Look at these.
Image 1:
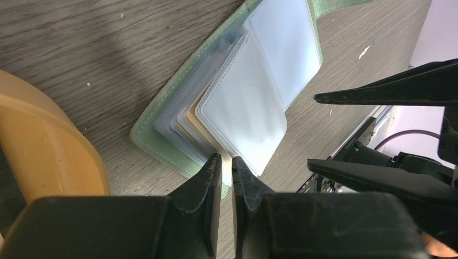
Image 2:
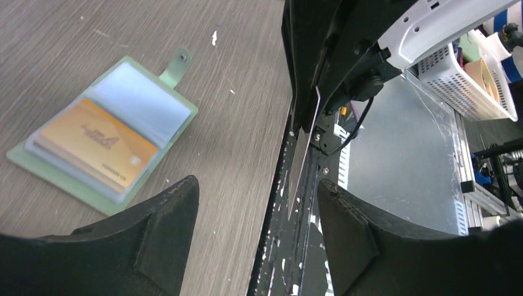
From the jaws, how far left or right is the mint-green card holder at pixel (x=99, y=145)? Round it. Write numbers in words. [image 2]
fifteen centimetres to the left
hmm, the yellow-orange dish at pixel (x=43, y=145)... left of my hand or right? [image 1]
left
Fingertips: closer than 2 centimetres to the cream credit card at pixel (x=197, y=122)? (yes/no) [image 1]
no
